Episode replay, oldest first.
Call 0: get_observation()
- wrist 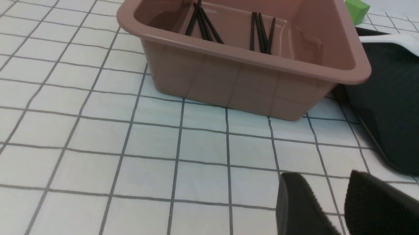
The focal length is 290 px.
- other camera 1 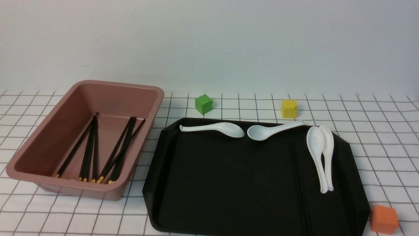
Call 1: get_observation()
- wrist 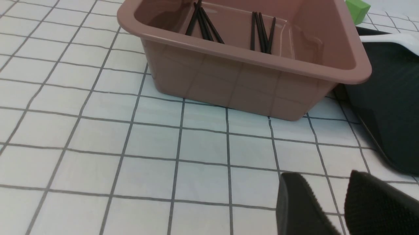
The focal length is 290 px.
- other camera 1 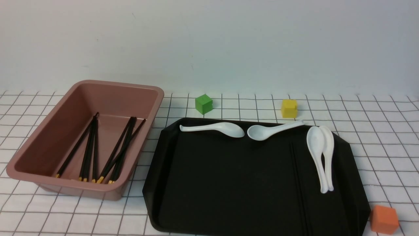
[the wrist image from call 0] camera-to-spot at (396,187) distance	271 millimetres
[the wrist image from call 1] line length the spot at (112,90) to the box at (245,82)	135 millimetres
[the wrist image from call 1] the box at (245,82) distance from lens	267 millimetres
